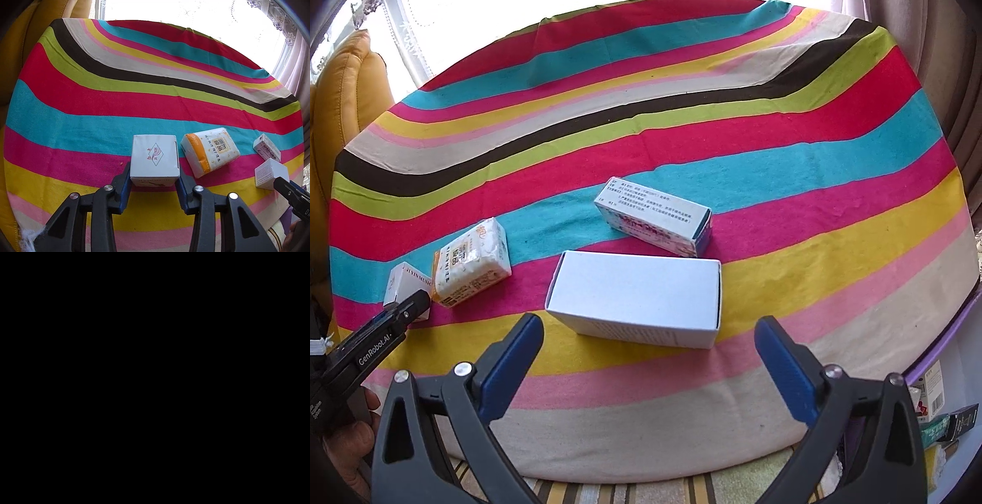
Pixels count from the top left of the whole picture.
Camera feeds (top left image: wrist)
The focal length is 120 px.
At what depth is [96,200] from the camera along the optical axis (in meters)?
0.06

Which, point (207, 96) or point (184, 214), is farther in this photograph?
point (207, 96)

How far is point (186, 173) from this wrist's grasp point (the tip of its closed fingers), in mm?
43

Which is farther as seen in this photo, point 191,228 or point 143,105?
point 143,105

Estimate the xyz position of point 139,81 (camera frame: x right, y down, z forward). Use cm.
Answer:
(-2.9, -11.3, 24.0)

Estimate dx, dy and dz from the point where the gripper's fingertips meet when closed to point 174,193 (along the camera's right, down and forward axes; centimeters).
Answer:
(2.3, 3.1, -1.1)

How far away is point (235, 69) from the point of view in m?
0.39

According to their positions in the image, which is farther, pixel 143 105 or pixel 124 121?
pixel 143 105

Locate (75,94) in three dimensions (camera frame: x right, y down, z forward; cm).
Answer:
(-14.0, -7.3, 17.5)

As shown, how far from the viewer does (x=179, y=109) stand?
0.669 ft

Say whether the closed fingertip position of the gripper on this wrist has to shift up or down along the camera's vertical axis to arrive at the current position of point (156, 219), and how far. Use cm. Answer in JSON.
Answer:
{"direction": "down", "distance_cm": 5.3}

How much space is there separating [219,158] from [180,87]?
191 millimetres

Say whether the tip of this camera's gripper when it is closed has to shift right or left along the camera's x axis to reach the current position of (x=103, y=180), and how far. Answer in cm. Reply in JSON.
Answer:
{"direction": "left", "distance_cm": 5.4}

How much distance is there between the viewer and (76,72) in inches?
7.03

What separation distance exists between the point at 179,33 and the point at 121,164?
479mm

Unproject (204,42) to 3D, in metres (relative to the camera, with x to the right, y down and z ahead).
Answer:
(0.205, -0.367, 0.341)

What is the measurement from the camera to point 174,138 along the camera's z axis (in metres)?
0.11

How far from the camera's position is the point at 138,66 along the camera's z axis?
0.28 metres

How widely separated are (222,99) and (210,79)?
0.11 m

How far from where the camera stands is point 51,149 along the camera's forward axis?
12.2cm

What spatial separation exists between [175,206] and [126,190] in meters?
0.06

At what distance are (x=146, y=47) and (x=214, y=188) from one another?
42.9 cm

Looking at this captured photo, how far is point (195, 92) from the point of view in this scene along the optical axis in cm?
25.0

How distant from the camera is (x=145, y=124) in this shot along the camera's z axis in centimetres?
17.2

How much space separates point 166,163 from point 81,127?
5.25 inches

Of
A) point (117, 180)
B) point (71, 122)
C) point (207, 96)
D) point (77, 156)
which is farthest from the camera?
point (207, 96)

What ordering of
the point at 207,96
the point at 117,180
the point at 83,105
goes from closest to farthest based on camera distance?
the point at 117,180 → the point at 83,105 → the point at 207,96
